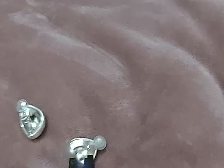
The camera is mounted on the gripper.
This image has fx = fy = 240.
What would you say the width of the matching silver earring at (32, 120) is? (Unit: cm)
~1.9 cm
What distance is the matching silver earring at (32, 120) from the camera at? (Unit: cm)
~16.5 cm
